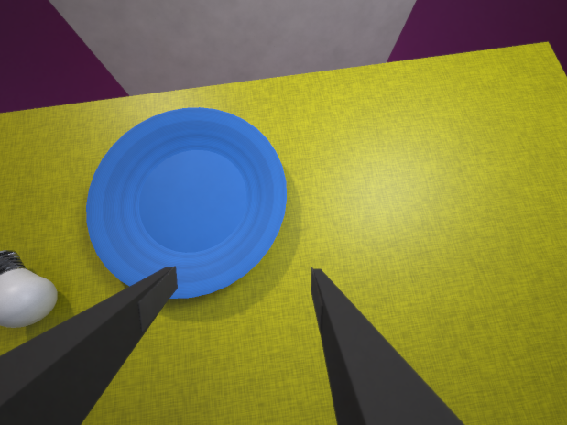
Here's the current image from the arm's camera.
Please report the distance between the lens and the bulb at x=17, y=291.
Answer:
23.0cm
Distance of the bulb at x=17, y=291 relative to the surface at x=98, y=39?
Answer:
64.6cm
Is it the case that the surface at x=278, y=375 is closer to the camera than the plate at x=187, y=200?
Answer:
Yes
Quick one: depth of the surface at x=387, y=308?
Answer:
26.9cm
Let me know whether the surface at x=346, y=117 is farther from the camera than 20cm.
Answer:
Yes
